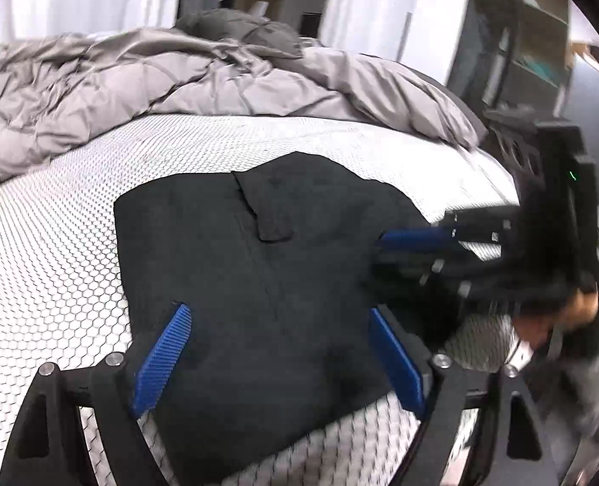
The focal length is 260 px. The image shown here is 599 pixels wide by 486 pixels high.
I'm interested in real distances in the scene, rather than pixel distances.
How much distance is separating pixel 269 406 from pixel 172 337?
66mm

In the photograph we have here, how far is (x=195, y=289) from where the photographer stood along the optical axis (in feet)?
0.548

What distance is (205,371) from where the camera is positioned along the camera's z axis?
0.415ft

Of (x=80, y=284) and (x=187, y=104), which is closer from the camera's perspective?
(x=80, y=284)

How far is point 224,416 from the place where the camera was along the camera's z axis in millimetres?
111

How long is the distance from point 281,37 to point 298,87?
232 mm

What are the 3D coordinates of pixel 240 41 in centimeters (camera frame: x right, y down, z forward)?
(-16.9, -62.6, 62.8)

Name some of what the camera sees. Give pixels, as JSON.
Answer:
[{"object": "mattress", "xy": [30, 265]}]

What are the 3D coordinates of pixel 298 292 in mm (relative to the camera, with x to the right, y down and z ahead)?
(-1, 34, 181)

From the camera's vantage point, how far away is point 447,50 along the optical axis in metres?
1.733

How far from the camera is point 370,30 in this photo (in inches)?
71.65

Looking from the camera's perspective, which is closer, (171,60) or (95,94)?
(95,94)

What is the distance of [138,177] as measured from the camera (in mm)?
325

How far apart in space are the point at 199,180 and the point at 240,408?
8.16 inches

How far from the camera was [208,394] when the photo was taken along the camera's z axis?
11.6 centimetres

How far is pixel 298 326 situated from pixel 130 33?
0.877 meters

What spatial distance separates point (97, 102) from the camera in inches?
16.49

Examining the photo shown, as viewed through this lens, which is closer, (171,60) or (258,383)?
(258,383)
